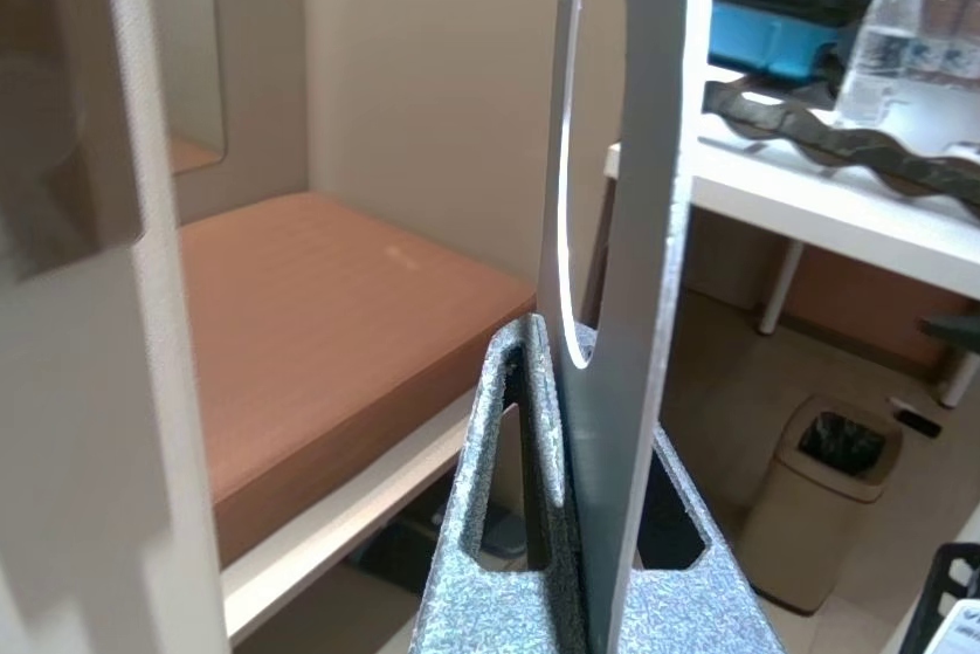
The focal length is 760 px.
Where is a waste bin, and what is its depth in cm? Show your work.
Pixel: (842, 440)
Edges: (769, 599), (857, 407)
Apparent size = sqrt((857 - 769)^2 + (599 - 407)^2) = 211 px
True size ≈ 33.8 cm
Depth = focal length * true size / apparent size = 760 * 33.8 / 211 = 121.7 cm
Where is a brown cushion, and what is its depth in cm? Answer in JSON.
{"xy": [349, 317], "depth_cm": 86.3}
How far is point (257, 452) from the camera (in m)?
0.66
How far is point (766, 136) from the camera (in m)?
0.87
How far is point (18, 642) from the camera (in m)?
0.32
